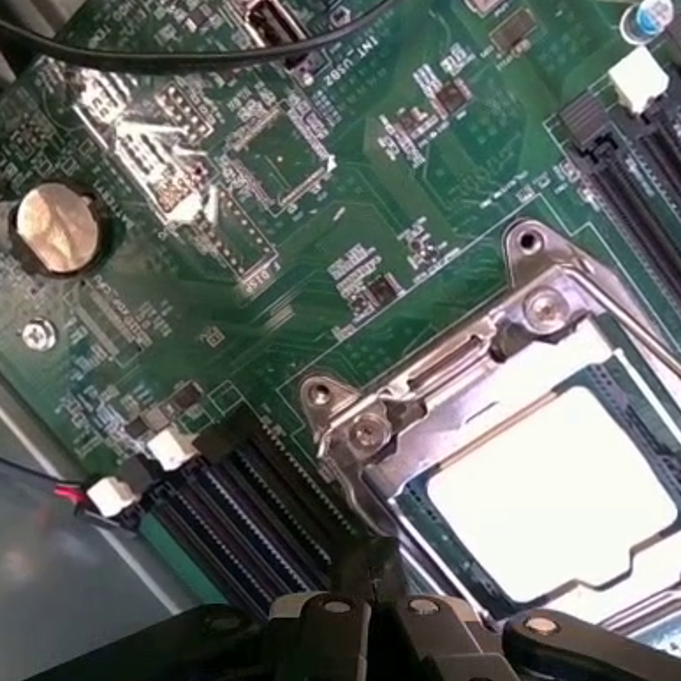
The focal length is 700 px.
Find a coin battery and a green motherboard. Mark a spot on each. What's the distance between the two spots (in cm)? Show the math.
Coin battery: pixel (57, 227), depth ≈ 15.6 cm
Green motherboard: pixel (329, 139), depth ≈ 14.5 cm
Gap in the image plane ≈ 6.4 cm
Depth gap = 15.6 − 14.5 = 1.1 cm
Straight-line distance = √(gap in the image plane² + depth gap²) = √(6.4² + 1.1²) = 6.5 cm
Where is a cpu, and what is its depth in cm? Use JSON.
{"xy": [565, 481], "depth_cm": 15.0}
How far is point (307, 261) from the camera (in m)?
0.15
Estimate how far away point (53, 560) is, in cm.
15.8
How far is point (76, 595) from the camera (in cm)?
15.8
